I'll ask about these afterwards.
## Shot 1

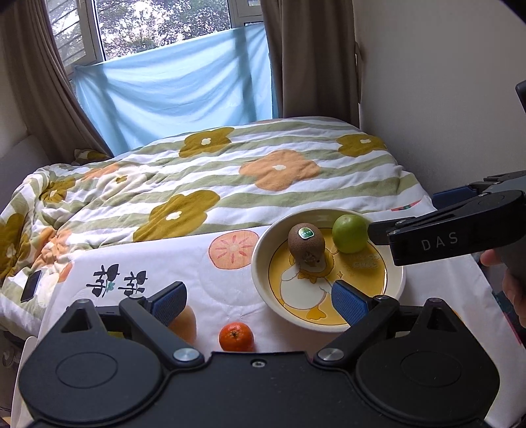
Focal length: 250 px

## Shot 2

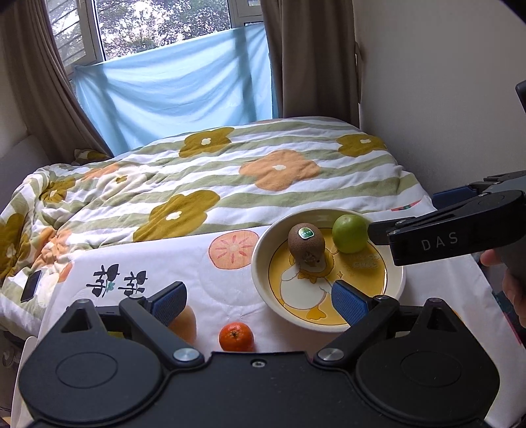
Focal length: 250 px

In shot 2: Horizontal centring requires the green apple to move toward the left.
